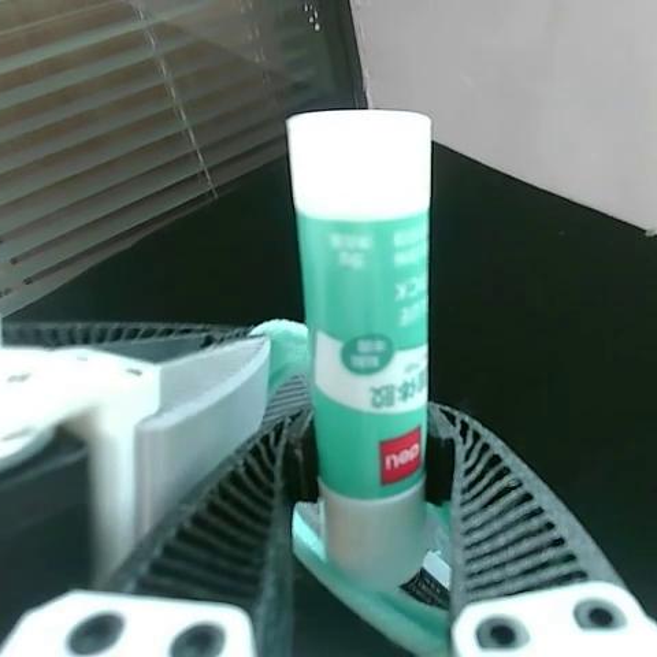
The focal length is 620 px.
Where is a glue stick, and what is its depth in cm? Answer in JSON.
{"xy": [366, 315], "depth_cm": 10.5}
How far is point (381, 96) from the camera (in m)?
0.710
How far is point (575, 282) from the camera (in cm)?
49.1
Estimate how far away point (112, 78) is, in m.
0.513
